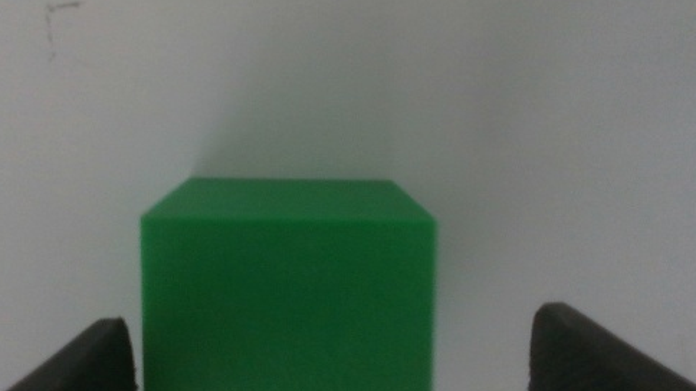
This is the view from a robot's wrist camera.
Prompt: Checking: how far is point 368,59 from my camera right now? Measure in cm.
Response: approx. 16.4 cm

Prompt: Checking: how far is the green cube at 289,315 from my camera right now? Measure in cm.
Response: approx. 11.2 cm

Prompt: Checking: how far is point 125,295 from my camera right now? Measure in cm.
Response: approx. 16.7 cm

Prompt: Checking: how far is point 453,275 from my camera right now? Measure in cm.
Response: approx. 17.1 cm

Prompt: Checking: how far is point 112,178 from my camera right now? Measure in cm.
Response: approx. 16.3 cm

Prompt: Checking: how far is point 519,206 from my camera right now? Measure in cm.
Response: approx. 17.0 cm

